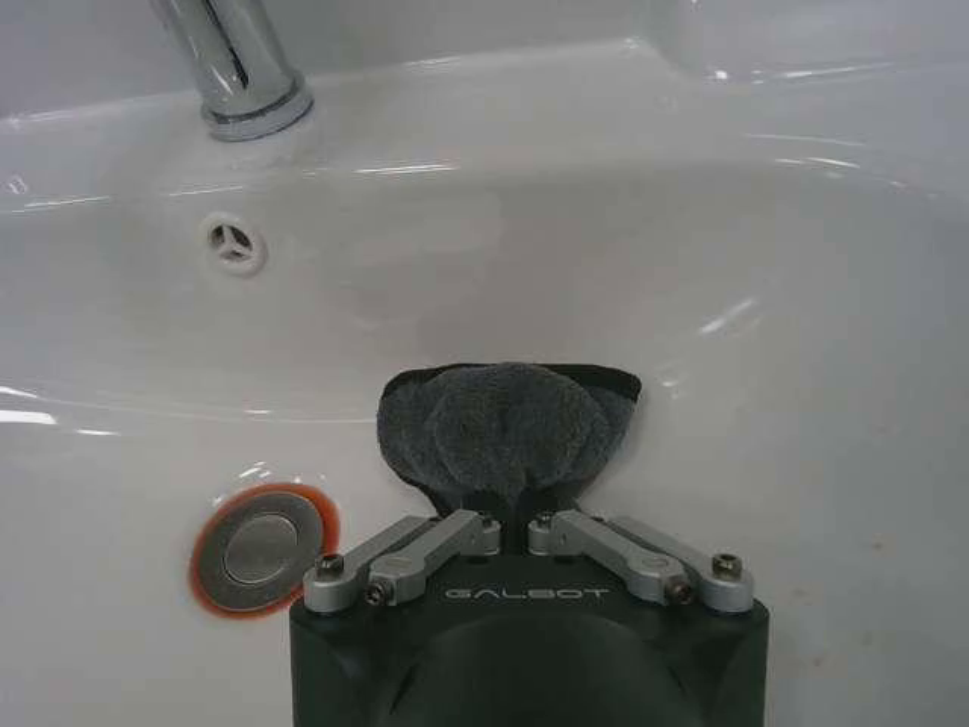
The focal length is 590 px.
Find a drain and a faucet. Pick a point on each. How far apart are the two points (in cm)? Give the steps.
Drain: at (262, 547), depth ≈ 26.4 cm
Faucet: at (230, 61), depth ≈ 24.0 cm
Gap across the image ≈ 20.6 cm
Depth gap = 26.4 - 24.0 = 2.4 cm
Straight-line distance = sqrt(gap across the image^2 + depth gap^2) = sqrt(20.6^2 + 2.4^2) = 20.7 cm
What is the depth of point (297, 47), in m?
0.27
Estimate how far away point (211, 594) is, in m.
0.26
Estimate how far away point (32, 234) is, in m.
0.27
